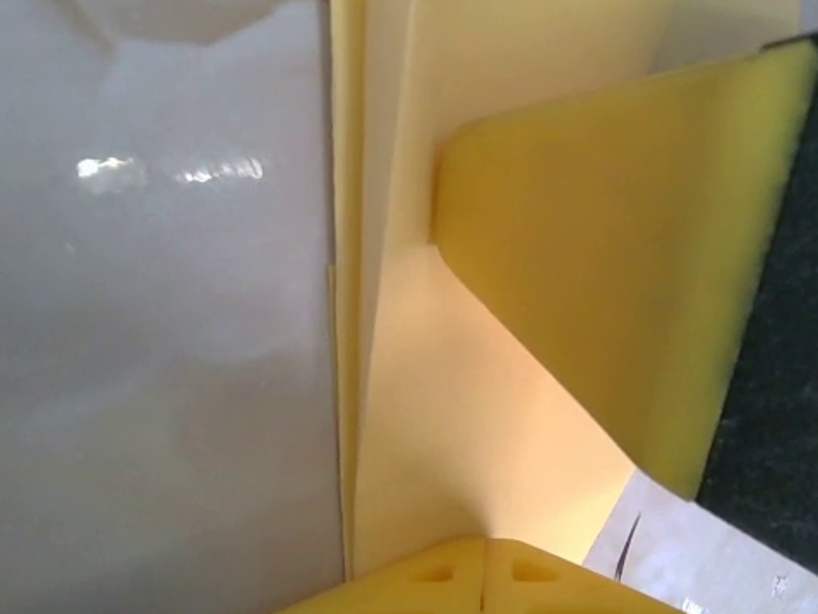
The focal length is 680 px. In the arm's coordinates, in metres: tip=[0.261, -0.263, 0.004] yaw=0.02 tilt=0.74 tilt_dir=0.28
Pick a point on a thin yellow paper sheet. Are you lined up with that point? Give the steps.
Thin yellow paper sheet: at (474, 12)
Going straight down, the gripper lands at: (481, 572)
Error right in the picture: about -0.002 m
Error up in the picture: about 0.071 m
Picture right, in the arm's axes = (cos(yaw), sin(yaw)) = (cos(0.02), sin(0.02)) = (1.000, 0.020)
Picture up, in the arm's axes = (-sin(yaw), cos(yaw)) = (-0.020, 1.000)
Move = error right * picture right + error up * picture up = -0.002 * (1.000, 0.020) + 0.071 * (-0.020, 1.000) = (-0.003, 0.071) m
New position = tip + move = (0.261, -0.263) + (-0.003, 0.071) = (0.258, -0.192) m
Length of the move = sqrt((-0.003)^2 + 0.071^2) = 0.071 m
Lined up (within 0.02 m)? 0.071 >= 0.02, so no
